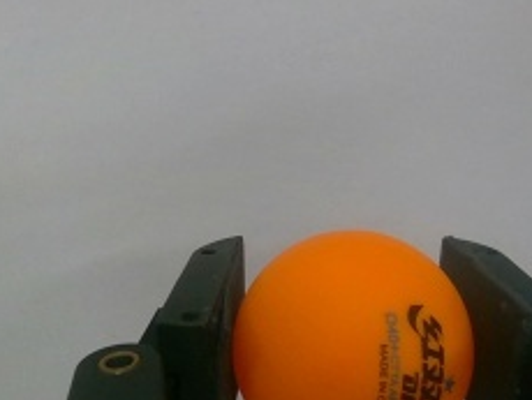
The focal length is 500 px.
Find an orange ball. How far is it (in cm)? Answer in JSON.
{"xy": [355, 329], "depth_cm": 8.0}
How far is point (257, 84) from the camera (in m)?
0.19
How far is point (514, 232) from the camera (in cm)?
17.2
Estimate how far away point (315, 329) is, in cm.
8.1
